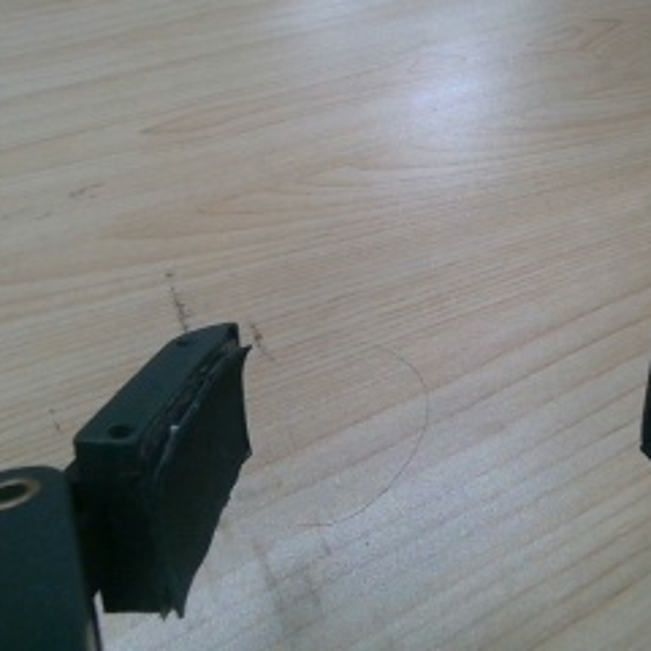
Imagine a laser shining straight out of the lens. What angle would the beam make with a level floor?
55 deg.
